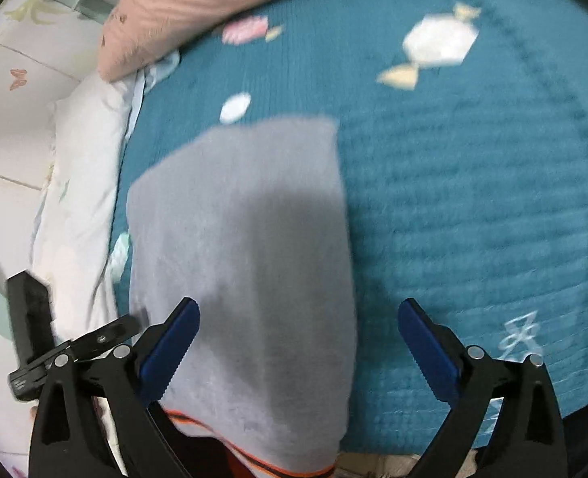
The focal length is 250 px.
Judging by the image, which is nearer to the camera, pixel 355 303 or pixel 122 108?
pixel 355 303

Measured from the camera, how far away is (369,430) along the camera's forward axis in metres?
0.15

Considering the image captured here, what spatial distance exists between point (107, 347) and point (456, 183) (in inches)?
13.59

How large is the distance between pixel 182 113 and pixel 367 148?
28.6 cm

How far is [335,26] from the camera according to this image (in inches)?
8.52

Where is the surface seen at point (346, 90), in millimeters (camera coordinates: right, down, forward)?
(49, -139, 201)

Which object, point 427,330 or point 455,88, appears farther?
point 455,88

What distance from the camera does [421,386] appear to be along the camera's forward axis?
0.14 meters

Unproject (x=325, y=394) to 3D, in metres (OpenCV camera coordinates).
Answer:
(0.024, 0.123, 0.168)

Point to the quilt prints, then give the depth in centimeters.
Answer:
(438, 45), 16.1 centimeters

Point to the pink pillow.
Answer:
[184,13]

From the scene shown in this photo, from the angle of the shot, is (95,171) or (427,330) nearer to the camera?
(427,330)

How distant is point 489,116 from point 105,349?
41.2 centimetres

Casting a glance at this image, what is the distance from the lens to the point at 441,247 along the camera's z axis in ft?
0.49

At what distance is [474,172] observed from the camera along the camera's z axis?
141 millimetres

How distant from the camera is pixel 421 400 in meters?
0.14

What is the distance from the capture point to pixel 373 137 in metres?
0.18

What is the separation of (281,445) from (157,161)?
15.37 inches

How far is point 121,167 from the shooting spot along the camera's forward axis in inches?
15.17
